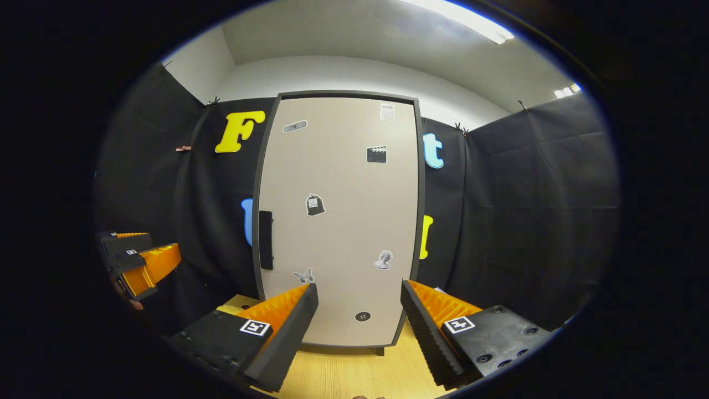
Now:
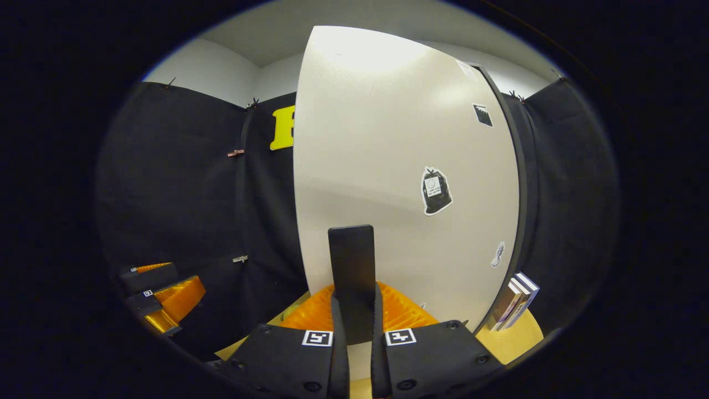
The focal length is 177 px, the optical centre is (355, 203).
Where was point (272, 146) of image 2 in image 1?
[217, 149]
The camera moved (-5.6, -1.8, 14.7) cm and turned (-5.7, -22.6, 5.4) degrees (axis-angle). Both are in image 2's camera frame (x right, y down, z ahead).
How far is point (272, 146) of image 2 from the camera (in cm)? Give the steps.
Match in image 1: (217, 149)
Lens distortion: too large to triangulate
Depth by eye: about 78.4 cm
